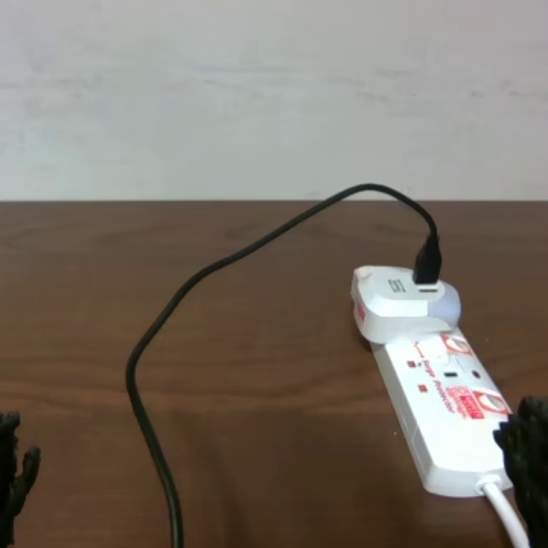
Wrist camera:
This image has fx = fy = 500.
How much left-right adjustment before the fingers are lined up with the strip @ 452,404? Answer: Just about 12 cm to the right.
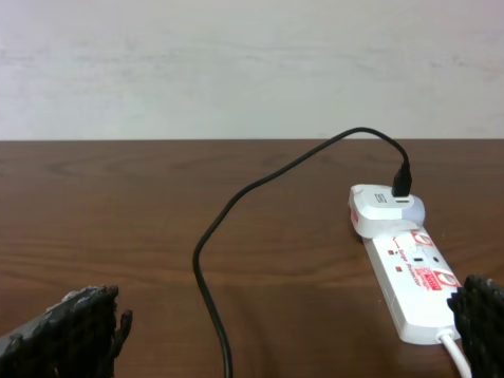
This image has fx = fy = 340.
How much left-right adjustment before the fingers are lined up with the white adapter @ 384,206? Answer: Just about 10 cm to the right.
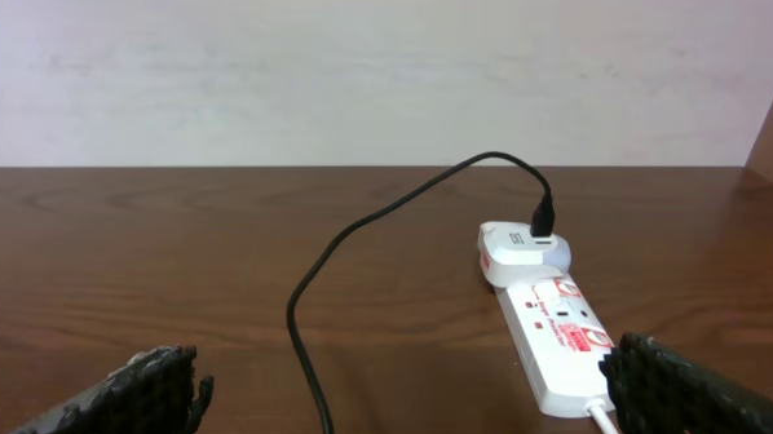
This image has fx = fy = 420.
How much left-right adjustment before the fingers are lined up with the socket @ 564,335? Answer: Just about 12 cm to the right.
